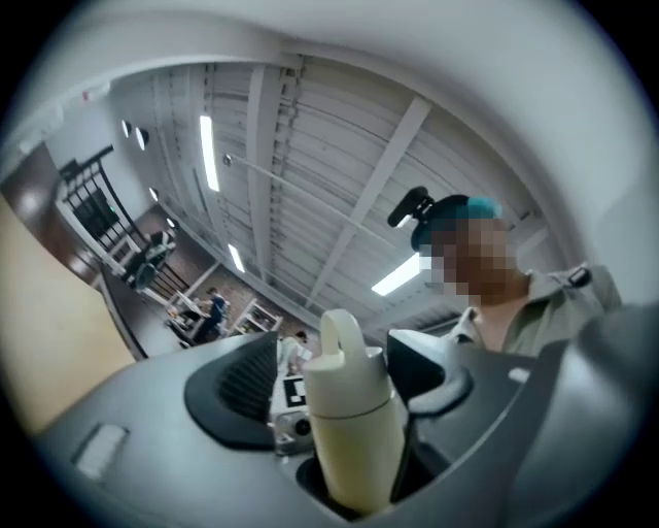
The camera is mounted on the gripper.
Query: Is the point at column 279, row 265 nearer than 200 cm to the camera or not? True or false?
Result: False
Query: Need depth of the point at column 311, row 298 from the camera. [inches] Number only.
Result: 153.5
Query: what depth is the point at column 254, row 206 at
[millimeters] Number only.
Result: 2270
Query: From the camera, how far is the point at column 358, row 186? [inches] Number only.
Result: 67.3
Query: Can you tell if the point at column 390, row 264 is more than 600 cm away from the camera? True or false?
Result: False
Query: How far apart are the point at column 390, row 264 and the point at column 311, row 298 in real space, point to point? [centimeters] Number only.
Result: 230.7
